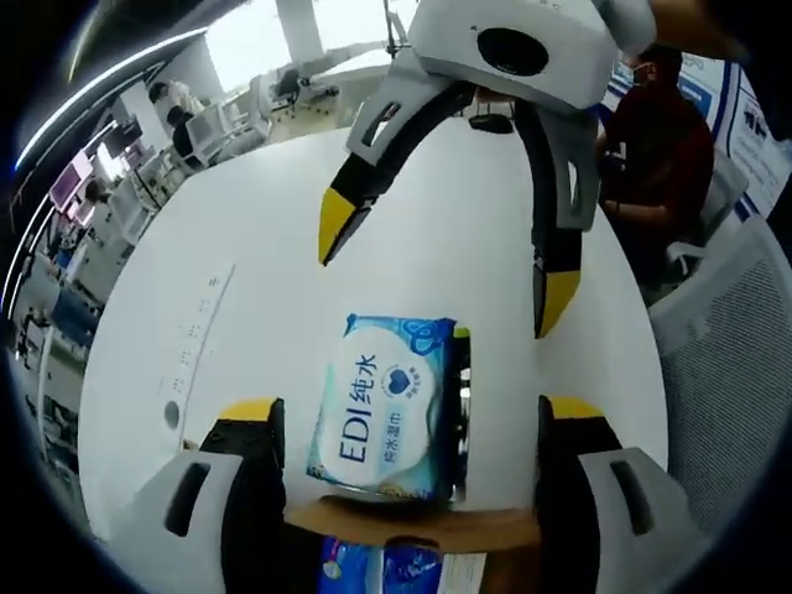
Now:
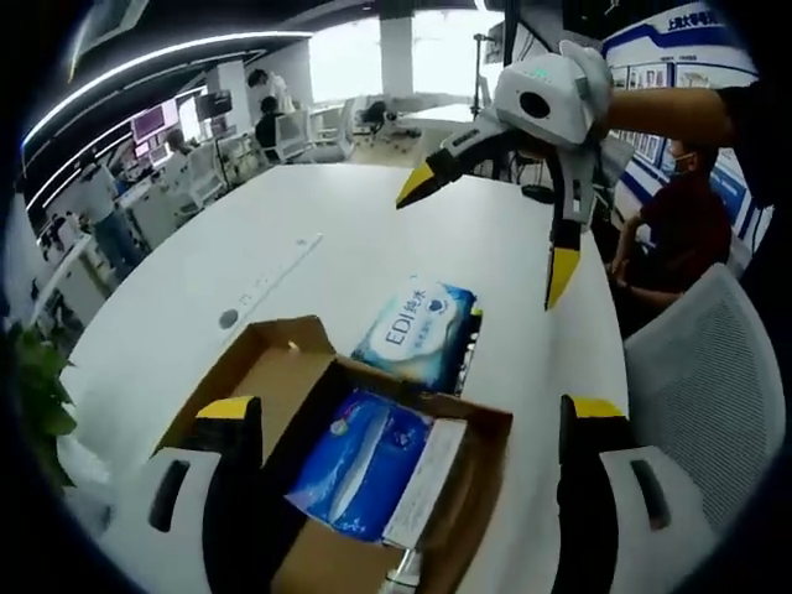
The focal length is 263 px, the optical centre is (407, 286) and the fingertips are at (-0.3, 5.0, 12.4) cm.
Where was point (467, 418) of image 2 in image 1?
[484, 552]
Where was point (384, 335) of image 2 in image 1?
[336, 448]
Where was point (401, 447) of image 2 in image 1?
[412, 580]
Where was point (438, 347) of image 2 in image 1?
[422, 451]
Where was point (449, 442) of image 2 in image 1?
[470, 570]
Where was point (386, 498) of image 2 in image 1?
out of view
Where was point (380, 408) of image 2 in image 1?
[371, 551]
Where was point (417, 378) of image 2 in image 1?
[404, 491]
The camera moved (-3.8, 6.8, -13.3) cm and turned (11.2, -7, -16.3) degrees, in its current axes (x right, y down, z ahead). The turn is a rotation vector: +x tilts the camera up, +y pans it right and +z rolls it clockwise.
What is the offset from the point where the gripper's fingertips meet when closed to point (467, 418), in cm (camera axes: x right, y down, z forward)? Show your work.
Same point in image 1: (484, 552)
Lens distortion: too large to triangulate
Depth ≈ 18.9 cm
Right of the camera ≈ 4.8 cm
Down from the camera ≈ 10.7 cm
From the fingertips = (right, down, depth) − fingertips = (4.8, 10.7, 18.9) − (-0.3, 5.0, 12.4) = (5.1, 5.7, 6.5) cm
Between the fingers? no
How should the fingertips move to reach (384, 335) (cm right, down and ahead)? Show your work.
Same point in image 1: (336, 448)
Lens distortion: too large to triangulate
Depth ≈ 25.9 cm
Right of the camera ≈ -2.4 cm
Down from the camera ≈ 4.9 cm
From the fingertips = (right, down, depth) − fingertips = (-2.4, 4.9, 25.9) − (-0.3, 5.0, 12.4) = (-2.1, -0.1, 13.5) cm
Between the fingers? no
